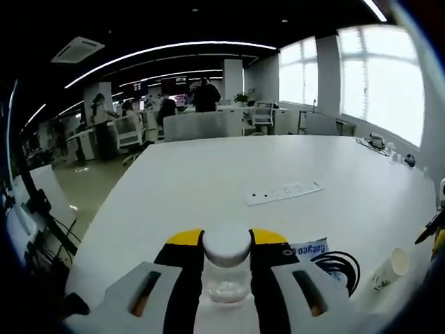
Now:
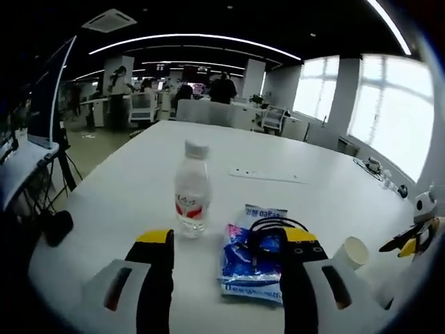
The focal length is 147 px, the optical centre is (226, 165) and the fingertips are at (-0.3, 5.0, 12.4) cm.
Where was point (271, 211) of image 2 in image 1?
[311, 245]
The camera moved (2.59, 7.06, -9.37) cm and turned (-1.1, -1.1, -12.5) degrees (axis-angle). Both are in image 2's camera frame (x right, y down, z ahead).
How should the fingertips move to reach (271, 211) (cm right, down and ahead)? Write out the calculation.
In image 1: (311, 245)
Lens distortion: too large to triangulate
Depth ≈ 30.3 cm
Right of the camera ≈ 9.9 cm
Down from the camera ≈ 10.2 cm
From the fingertips = (right, down, depth) − fingertips = (9.9, 10.2, 30.3) − (-0.3, 5.0, 12.4) = (10.2, 5.2, 17.9) cm
Between the fingers? no
